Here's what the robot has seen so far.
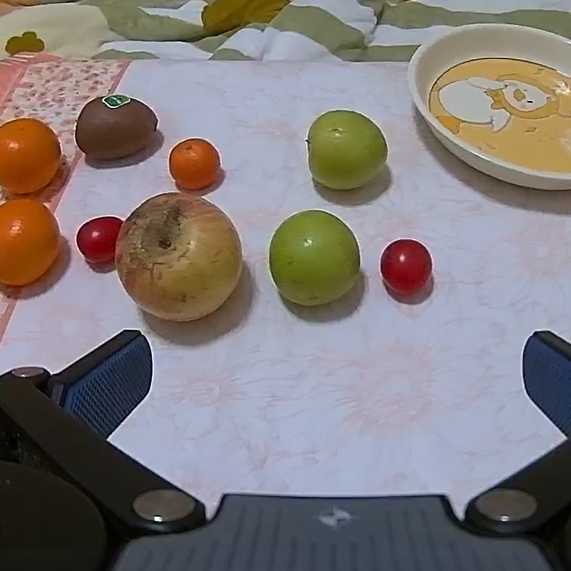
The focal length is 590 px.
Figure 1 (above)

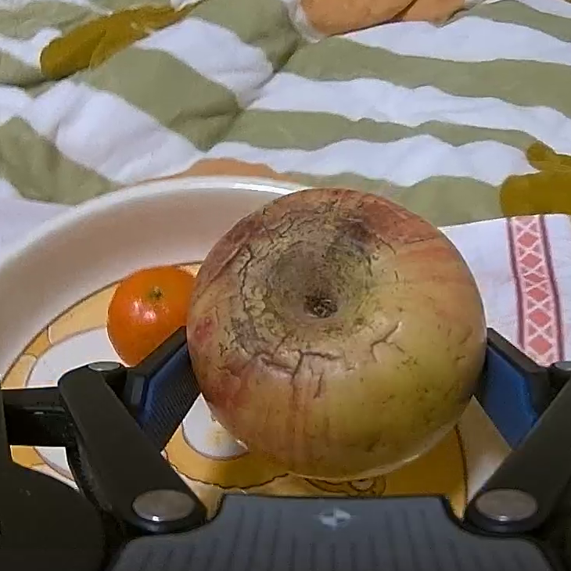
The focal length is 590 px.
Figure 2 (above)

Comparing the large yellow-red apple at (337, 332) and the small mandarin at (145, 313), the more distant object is the small mandarin.
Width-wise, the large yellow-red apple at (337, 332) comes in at 6.0 cm.
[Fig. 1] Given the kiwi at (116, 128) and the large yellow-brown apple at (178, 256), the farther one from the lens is the kiwi.
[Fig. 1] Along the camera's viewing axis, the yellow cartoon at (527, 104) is 46.9 cm out.
